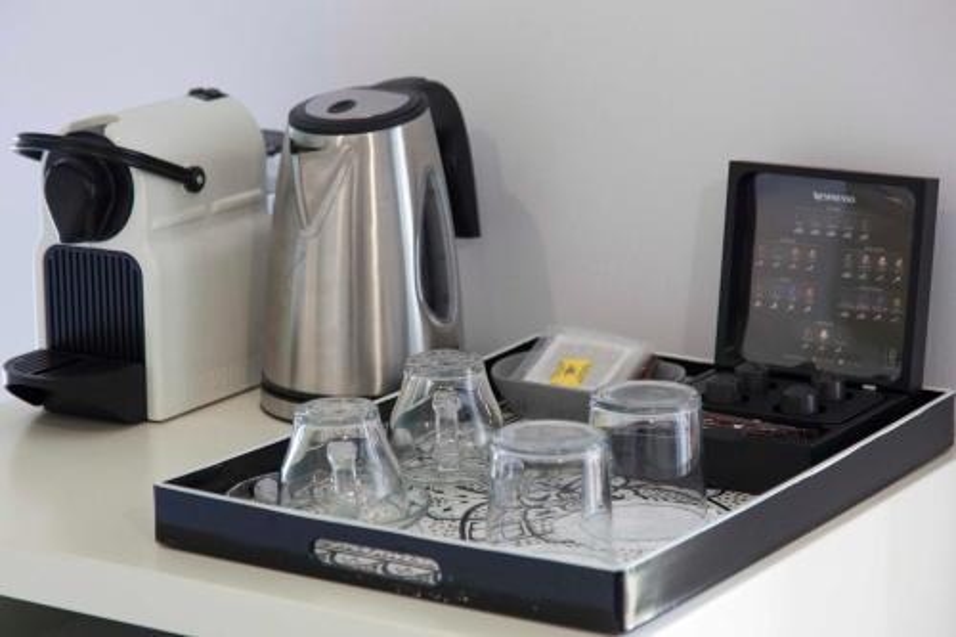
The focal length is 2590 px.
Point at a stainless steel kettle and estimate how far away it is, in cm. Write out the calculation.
Position in the image: (366, 240)
Edge pixels: (289, 416), (408, 79)
Apparent size = sqrt((408 - 289)^2 + (416 - 79)^2) = 357 px
Physical size: about 24.9 cm
Depth = focal length * physical size / apparent size = 2590 * 24.9 / 357 = 180.6 cm
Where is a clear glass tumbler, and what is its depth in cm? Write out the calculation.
Position in the image: (652, 458)
Edge pixels: (641, 381), (664, 540)
Apparent size = sqrt((664 - 641)^2 + (540 - 381)^2) = 161 px
Physical size: about 10.1 cm
Depth = focal length * physical size / apparent size = 2590 * 10.1 / 161 = 162.5 cm
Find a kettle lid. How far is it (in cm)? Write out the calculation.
Position in the image: (356, 111)
Edge pixels: (289, 119), (427, 104)
Apparent size = sqrt((427 - 289)^2 + (119 - 104)^2) = 139 px
Physical size: about 9.6 cm
Depth = focal length * physical size / apparent size = 2590 * 9.6 / 139 = 178.9 cm
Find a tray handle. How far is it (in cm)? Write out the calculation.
Position in the image: (377, 561)
Edge pixels: (312, 548), (440, 574)
Apparent size = sqrt((440 - 312)^2 + (574 - 548)^2) = 131 px
Physical size: about 7.7 cm
Depth = focal length * physical size / apparent size = 2590 * 7.7 / 131 = 152.2 cm
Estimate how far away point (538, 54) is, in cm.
192.4
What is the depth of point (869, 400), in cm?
172.5
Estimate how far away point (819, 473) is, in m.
1.600
